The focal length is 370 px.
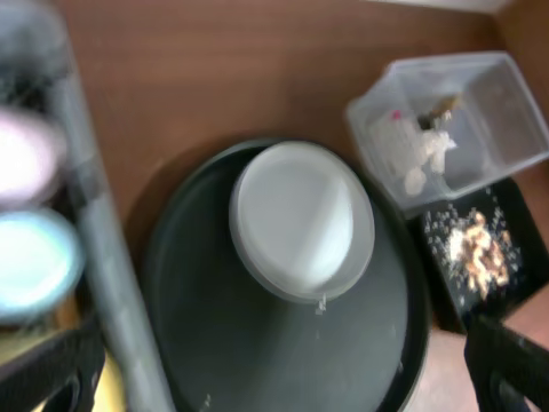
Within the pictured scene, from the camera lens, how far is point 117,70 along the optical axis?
0.410 metres

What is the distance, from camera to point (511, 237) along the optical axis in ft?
2.079

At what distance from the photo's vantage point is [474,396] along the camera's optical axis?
49.4 cm

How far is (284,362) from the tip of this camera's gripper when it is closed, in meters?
0.327

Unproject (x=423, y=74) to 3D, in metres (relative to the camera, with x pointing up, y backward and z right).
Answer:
(0.189, -0.526, 0.215)

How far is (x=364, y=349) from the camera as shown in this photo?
43.9cm

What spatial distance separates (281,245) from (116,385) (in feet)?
0.697

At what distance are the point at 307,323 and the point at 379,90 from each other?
0.305 metres

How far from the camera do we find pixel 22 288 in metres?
0.223

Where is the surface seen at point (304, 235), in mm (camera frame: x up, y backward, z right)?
(-35, -447, 37)

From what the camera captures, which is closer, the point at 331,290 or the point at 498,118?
the point at 331,290

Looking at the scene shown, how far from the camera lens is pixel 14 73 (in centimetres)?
33.8

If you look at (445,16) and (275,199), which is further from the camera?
(445,16)

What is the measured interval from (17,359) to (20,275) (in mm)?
181

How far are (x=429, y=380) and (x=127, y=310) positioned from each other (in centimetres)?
40.1

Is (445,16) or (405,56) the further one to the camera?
(445,16)

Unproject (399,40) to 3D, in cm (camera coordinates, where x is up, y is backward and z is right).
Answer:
(29.8, -65.9, 22.6)

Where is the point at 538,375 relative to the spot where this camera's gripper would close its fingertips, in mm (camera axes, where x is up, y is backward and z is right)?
(2, 28, 47)

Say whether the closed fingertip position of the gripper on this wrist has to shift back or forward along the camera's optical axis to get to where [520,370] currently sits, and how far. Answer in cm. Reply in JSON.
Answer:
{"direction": "back", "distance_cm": 2.3}

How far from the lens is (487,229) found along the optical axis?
60.9 centimetres

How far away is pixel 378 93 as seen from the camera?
483 mm

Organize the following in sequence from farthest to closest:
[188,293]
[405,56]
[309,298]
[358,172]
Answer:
[405,56]
[358,172]
[309,298]
[188,293]

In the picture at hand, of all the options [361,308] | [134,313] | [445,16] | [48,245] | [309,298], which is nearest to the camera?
[48,245]

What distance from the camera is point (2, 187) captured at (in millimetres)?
242

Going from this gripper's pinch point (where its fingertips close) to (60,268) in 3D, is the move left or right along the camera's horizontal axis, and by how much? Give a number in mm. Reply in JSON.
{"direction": "left", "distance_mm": 137}

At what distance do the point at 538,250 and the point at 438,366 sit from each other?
0.302 metres

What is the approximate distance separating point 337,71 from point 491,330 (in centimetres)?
53.7
